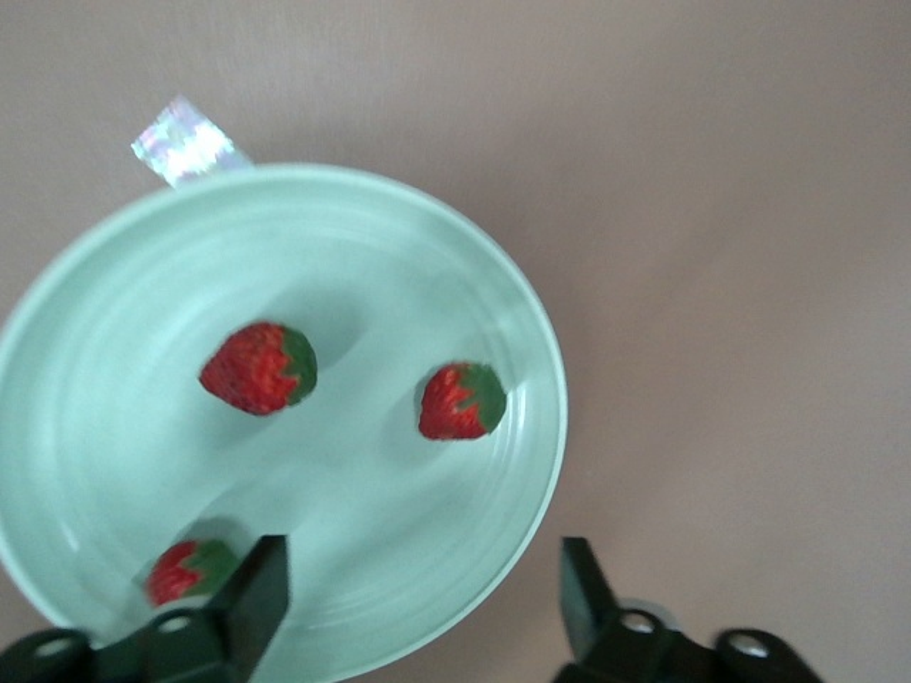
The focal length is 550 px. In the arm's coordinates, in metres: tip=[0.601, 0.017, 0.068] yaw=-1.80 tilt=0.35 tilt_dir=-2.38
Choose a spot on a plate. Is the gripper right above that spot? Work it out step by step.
Plate: pixel (128, 256)
Going straight down, the gripper lands at: (386, 458)
Error right in the picture ~ -0.079 m
Error up in the picture ~ 0.086 m
Picture right, in the arm's axes = (cos(yaw), sin(yaw)) = (cos(-1.80), sin(-1.80)) = (-0.227, -0.974)
Picture up, in the arm's axes = (-sin(yaw), cos(yaw)) = (0.974, -0.227)
Move = error right * picture right + error up * picture up = -0.079 * (-0.227, -0.974) + 0.086 * (0.974, -0.227) = (0.102, 0.057) m
Target = tip + move = (0.601, 0.017) + (0.102, 0.057) = (0.703, 0.074) m
Distance to move = sqrt(0.102**2 + 0.057**2) = 0.117 m
Lined up (within 0.02 m)? 0.117 >= 0.02, so no
